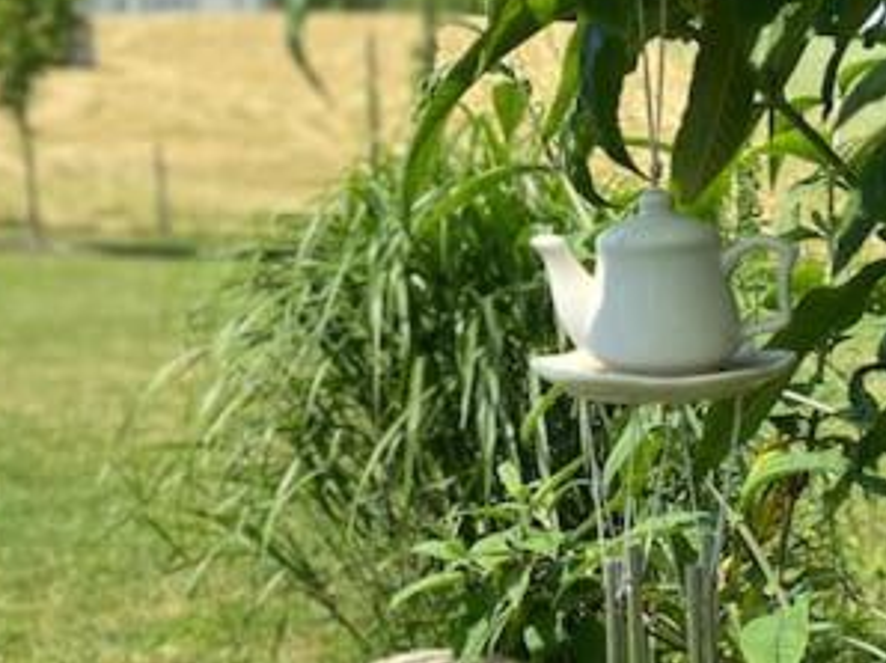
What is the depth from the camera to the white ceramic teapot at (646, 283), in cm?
114.6
